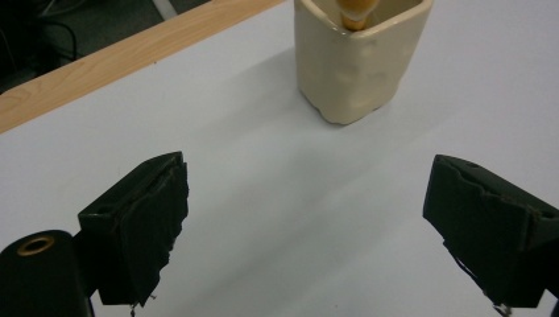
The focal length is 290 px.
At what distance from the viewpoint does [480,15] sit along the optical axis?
0.335 metres

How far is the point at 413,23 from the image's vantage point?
0.196 m

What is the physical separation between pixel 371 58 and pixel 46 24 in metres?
1.847

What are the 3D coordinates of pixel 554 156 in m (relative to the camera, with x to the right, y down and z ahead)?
(0.240, -0.001, 0.246)

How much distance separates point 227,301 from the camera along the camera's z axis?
0.210 metres

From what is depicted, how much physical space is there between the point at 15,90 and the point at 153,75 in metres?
0.198

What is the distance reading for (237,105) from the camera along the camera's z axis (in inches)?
11.73

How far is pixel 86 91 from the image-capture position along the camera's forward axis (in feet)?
1.162

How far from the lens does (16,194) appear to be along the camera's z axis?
0.265 meters

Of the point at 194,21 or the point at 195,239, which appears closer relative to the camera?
the point at 195,239

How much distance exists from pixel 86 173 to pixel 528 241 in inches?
12.48

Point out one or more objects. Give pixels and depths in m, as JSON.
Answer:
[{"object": "cup", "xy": [359, 56], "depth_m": 0.195}]

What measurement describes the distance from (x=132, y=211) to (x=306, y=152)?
0.209 metres

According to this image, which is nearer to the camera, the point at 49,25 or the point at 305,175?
the point at 305,175

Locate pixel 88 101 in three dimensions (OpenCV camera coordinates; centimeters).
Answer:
(-21.2, -6.4, 31.8)

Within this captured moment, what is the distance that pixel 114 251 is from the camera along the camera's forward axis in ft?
0.207

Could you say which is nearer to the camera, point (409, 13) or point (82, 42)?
point (409, 13)

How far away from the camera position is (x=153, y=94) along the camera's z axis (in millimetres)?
315
